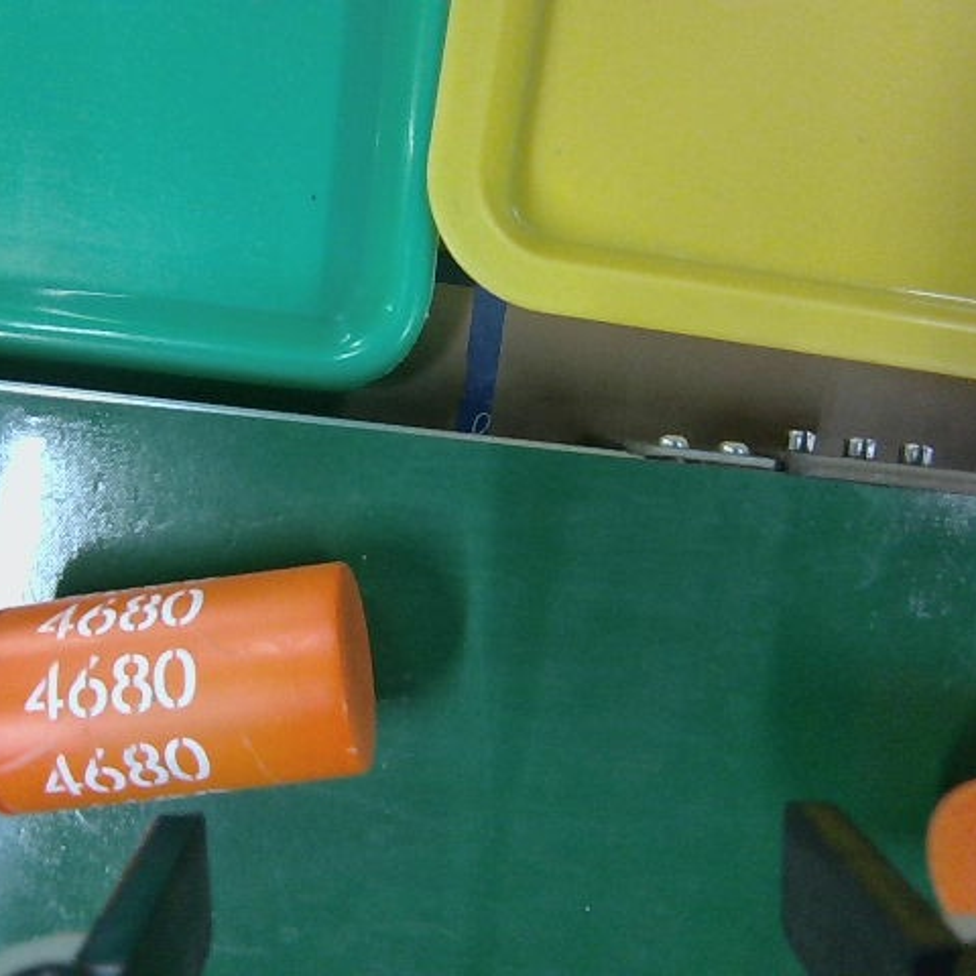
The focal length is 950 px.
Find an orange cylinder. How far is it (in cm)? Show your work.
Pixel: (232, 682)
Opposite edges: (151, 588), (177, 793)
Apparent size = √((177 - 151)² + (793 - 588)²) = 207 px
Real size ≈ 4.4 cm
Distance = focal length × real size / apparent size = 950 × 4.4 / 207 = 20.2 cm
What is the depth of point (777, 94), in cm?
27.6
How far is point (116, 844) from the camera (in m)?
0.232
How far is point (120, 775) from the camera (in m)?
0.199
